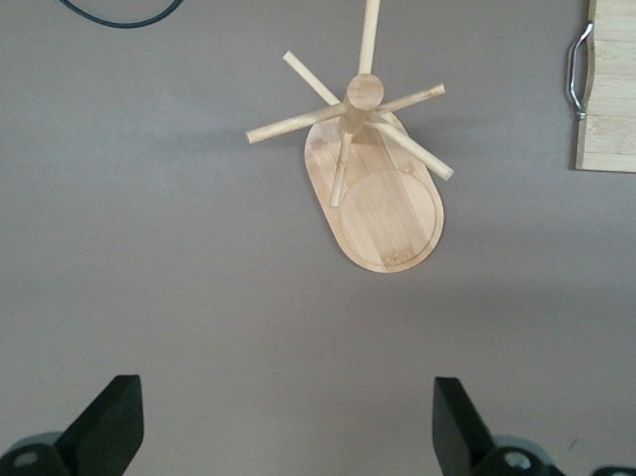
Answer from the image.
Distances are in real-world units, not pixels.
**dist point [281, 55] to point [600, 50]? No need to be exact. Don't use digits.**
Thirty-eight centimetres.

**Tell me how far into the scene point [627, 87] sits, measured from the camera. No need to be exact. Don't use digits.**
Fifty-eight centimetres.

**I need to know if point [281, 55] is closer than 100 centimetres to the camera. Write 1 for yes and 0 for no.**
1

